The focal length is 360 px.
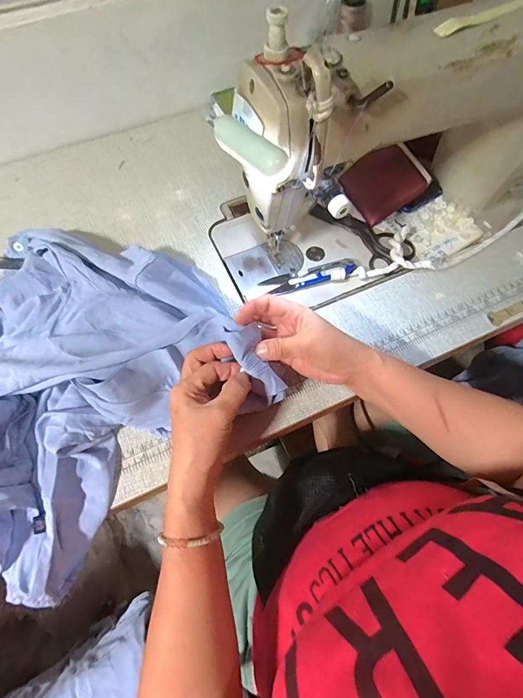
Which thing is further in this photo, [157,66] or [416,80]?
[157,66]

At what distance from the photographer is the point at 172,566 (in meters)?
0.284

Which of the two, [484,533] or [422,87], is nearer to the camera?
[484,533]

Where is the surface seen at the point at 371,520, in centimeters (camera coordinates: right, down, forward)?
(10.3, 16.0, 33.4)

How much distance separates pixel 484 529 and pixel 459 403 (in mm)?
130

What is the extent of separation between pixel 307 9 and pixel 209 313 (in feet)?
1.728

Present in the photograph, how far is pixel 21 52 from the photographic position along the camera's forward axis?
0.462 metres

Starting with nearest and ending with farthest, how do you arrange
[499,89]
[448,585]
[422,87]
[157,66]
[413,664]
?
[413,664] < [448,585] < [422,87] < [499,89] < [157,66]

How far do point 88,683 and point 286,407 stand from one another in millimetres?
501

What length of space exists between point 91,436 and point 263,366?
181 mm

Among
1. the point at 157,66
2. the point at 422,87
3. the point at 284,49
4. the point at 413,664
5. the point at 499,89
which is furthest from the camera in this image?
the point at 157,66

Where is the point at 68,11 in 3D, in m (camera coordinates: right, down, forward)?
(-0.241, -0.422, 0.445)

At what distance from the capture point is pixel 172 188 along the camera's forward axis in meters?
0.522

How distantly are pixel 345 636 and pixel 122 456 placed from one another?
24.8cm

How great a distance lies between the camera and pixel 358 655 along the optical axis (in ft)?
0.696

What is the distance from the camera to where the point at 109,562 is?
92.3 centimetres

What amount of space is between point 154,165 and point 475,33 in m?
0.416

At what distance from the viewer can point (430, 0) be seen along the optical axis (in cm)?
45.1

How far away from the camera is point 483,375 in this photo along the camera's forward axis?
65.1cm

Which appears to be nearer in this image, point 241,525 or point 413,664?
point 413,664

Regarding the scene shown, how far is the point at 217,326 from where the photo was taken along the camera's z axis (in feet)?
1.191

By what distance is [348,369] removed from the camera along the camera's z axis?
342mm

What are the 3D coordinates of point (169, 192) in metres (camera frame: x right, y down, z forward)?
(-0.134, -0.227, 0.518)
